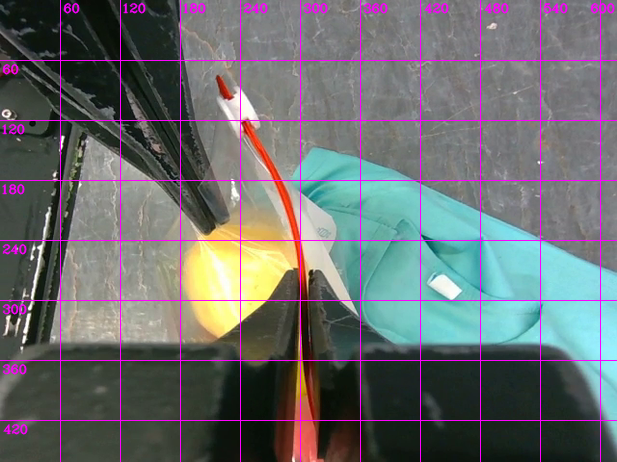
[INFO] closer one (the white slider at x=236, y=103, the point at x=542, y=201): The white slider at x=236, y=103
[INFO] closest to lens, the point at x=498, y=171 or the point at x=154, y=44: The point at x=154, y=44
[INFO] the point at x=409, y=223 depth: 30 centimeters
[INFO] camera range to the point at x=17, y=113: 35 centimeters
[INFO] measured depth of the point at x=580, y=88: 37 centimeters
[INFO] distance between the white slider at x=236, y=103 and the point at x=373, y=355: 11 centimeters
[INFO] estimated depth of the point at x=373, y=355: 3 centimeters
